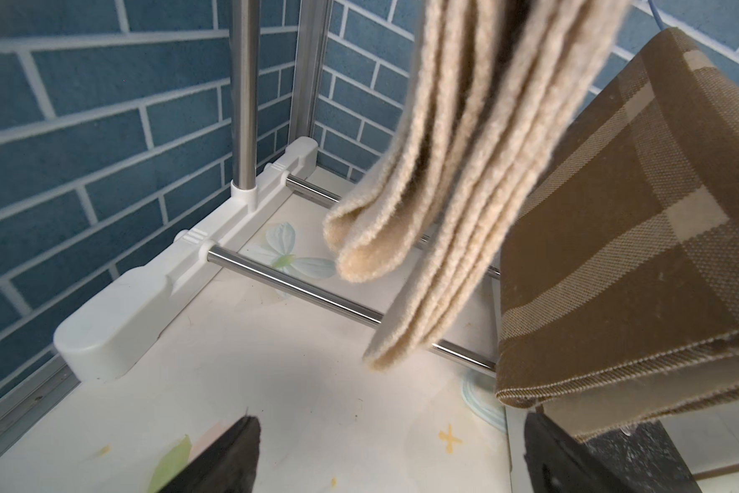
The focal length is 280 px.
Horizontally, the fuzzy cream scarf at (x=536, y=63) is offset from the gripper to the right.
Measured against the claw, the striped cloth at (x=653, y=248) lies right.
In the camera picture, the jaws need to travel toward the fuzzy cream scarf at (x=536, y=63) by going up.
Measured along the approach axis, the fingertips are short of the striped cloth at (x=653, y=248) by 9.3 cm.
